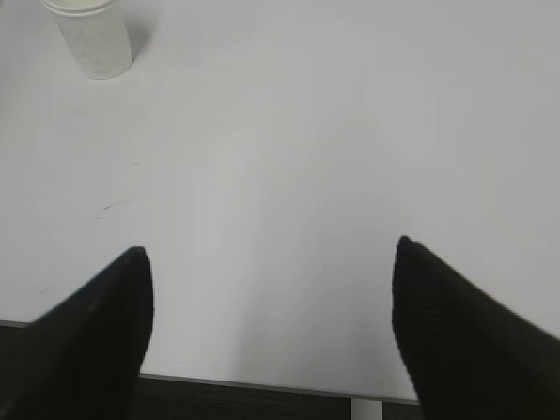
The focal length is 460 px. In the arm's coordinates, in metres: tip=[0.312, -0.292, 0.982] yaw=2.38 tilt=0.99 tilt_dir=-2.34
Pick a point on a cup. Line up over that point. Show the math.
Cup: pixel (87, 21)
Where the gripper would land: (262, 391)
Gap right in the image ≈ -0.145 m
Gap up in the image ≈ 0.274 m
Image right, in the arm's axes = (cos(yaw), sin(yaw)) = (cos(2.38), sin(2.38)) = (-0.724, 0.690)
Image up, in the arm's axes = (-sin(yaw), cos(yaw)) = (-0.690, -0.724)
Move = gap right × image right + gap up × image up = -0.145 × (-0.724, 0.690) + 0.274 × (-0.690, -0.724) = (-0.084, -0.298) m
New position = tip + move = (0.312, -0.292) + (-0.084, -0.298) = (0.228, -0.590) m
Length of the move = √((-0.084)² + (-0.298)²) = 0.310 m
Lined up before the move (within 0.02 m)? 0.310 ≥ 0.02, so no
